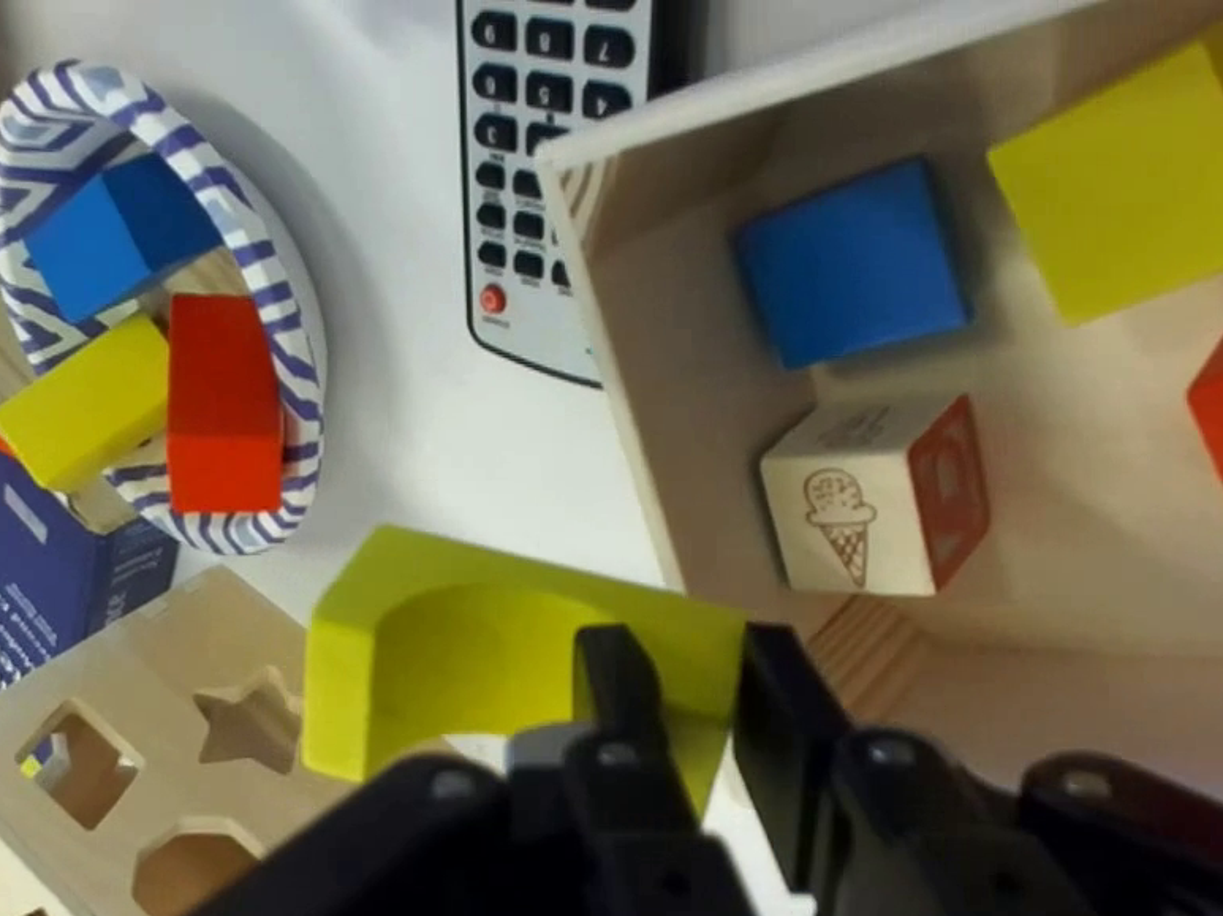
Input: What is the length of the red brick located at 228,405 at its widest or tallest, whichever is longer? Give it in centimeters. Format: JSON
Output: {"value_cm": 6.5}
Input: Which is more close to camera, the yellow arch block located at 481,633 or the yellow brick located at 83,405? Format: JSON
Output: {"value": "yellow arch block"}
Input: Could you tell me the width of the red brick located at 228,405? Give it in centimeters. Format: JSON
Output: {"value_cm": 3.0}
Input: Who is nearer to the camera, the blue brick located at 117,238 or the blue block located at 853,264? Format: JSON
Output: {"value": "blue block"}
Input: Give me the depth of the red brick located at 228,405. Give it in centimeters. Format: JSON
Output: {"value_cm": 31.5}
